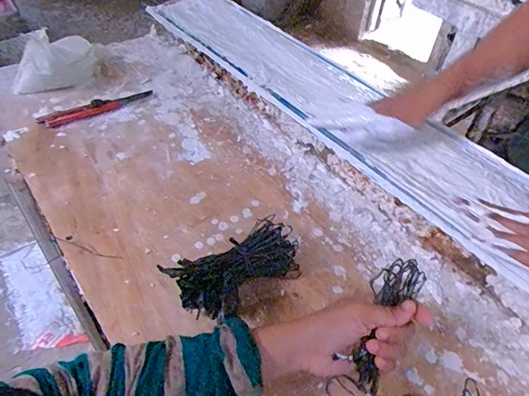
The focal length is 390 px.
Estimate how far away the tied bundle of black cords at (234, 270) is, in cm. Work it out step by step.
Edges: (179, 297), (297, 244)
Actual size: about 15.1 cm
Size in pixels = sqrt((297 - 179)^2 + (297 - 244)^2) = 129 px
Distance = focal length * actual size / size in pixels = 390 * 15.1 / 129 = 45.7 cm
